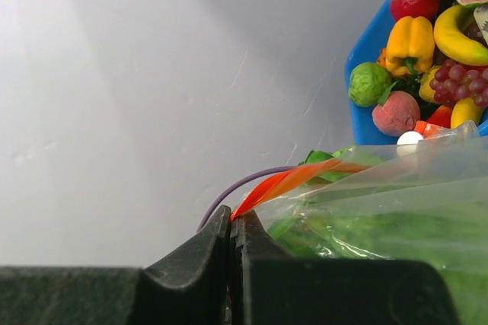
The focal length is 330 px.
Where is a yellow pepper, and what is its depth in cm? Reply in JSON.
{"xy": [410, 42], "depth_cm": 49.6}
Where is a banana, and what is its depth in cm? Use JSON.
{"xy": [464, 49], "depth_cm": 44.2}
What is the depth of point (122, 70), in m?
0.72
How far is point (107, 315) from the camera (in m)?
0.03
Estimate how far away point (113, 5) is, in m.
0.70
